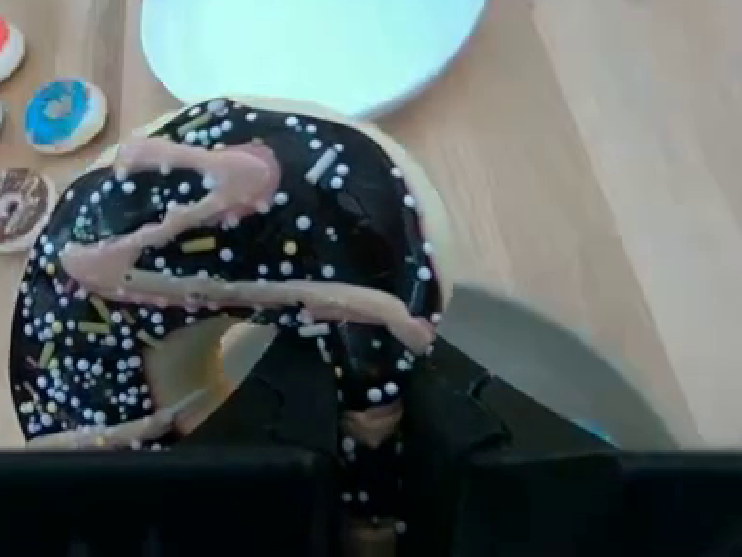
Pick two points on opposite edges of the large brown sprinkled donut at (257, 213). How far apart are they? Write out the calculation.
Actual span ≈ 6.2 cm
Edges: (37, 243), (434, 334)
Span in the image = √((434 - 37)² + (334 - 243)²) = 407 px
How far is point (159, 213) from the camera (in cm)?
8.8
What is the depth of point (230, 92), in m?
0.33
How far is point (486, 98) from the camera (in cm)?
30.5
